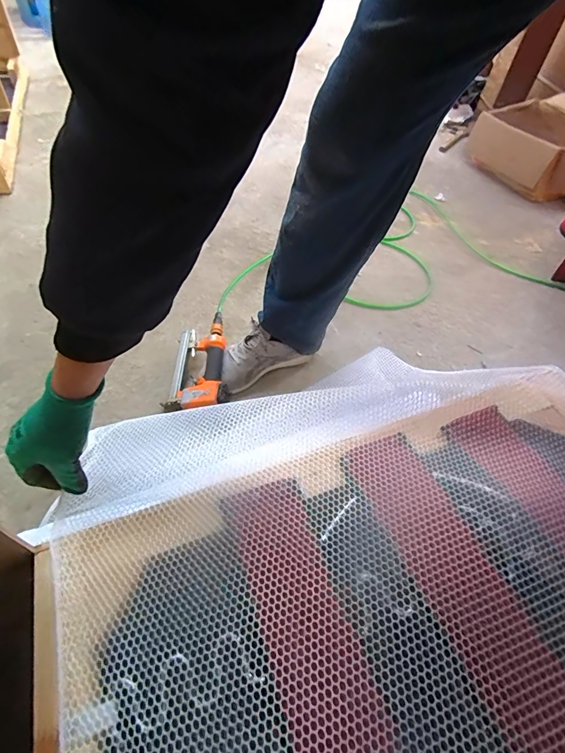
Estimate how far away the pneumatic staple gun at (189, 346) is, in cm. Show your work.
Endpoints: (217, 312), (216, 404)
True span ≈ 19.4 cm
Span in pixels = √((217 - 216)² + (404 - 312)²) = 92 px
Focal length ≈ 390 px
Distance = focal length · true span / span in pixels = 390 · 19.4 / 92 = 82.2 cm
